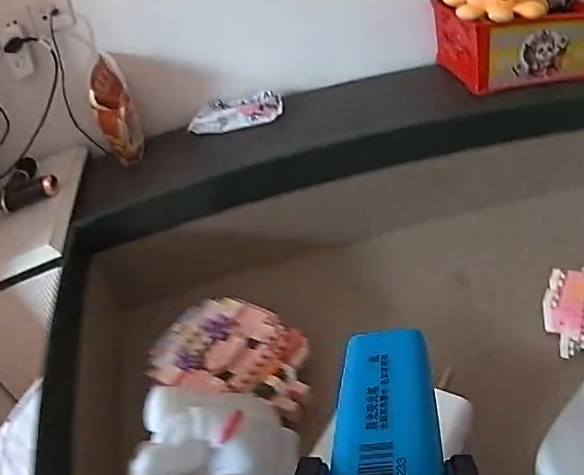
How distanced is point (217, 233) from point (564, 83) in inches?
41.14

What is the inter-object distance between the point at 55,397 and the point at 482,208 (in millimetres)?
209

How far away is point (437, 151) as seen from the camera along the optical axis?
23.9cm

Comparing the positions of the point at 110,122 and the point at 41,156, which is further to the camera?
the point at 41,156

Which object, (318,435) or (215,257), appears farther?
(215,257)

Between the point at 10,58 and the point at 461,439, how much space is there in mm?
1157

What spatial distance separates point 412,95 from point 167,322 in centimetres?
95.1

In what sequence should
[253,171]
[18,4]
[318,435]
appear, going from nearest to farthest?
[318,435] < [253,171] < [18,4]

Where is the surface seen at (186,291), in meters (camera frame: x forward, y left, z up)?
(0.255, 0.050, -0.024)

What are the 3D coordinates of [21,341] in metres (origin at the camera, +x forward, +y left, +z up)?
(0.955, 0.530, -0.177)

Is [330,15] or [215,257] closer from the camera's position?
[215,257]

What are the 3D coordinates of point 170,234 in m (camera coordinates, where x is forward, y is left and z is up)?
(0.238, 0.054, 0.002)

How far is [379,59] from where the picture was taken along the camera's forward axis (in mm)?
1194

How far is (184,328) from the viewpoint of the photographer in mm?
209

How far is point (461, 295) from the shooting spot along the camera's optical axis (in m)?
0.223

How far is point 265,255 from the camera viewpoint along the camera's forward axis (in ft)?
0.833

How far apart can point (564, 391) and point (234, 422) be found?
0.119 m

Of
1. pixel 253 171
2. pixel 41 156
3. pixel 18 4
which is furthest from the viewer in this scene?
pixel 41 156

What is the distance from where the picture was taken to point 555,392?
176 mm

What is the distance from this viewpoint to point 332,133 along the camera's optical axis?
3.318 ft

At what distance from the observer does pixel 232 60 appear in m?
1.137

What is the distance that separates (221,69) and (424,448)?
113.1 centimetres

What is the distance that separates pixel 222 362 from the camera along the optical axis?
189 mm
